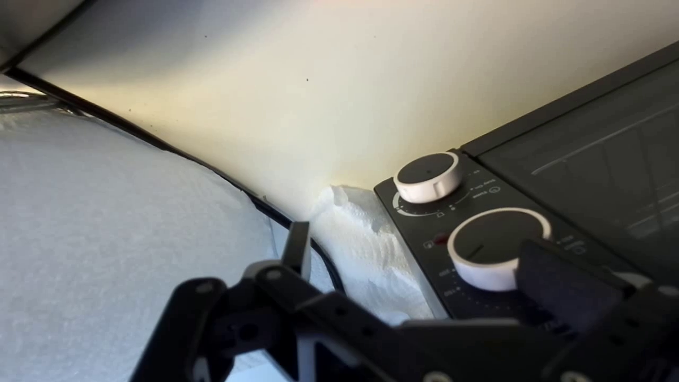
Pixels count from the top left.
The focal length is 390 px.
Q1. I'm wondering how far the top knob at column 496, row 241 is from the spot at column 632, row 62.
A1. 23.7 centimeters

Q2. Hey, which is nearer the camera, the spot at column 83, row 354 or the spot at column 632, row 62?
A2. the spot at column 83, row 354

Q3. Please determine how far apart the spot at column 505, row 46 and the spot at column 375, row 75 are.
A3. 9.8 centimeters

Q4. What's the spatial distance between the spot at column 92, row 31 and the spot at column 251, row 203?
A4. 15.9 centimeters

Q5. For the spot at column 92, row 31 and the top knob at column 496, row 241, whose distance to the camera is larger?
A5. the spot at column 92, row 31

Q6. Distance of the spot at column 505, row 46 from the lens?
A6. 28.7 centimeters

